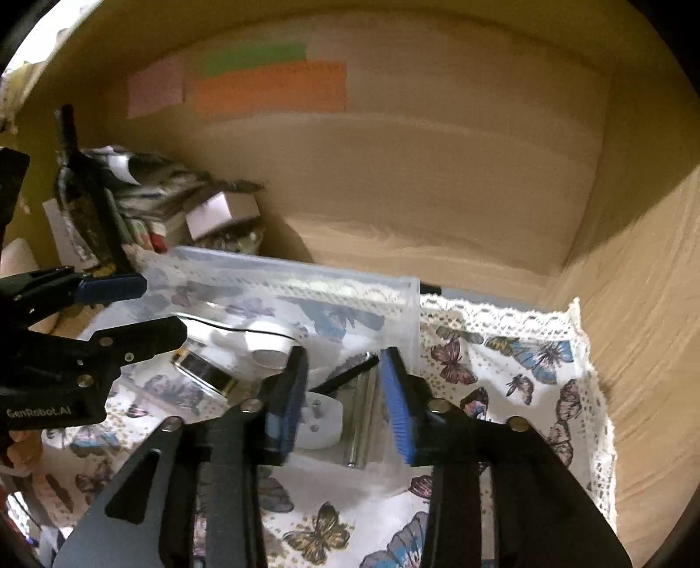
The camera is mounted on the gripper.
Find the butterfly cloth. Give the pixel, then the depth in centimeters. -> (516, 363), 23.9 centimetres
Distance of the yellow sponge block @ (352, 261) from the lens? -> yellow sponge block not found
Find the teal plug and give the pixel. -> no teal plug in view
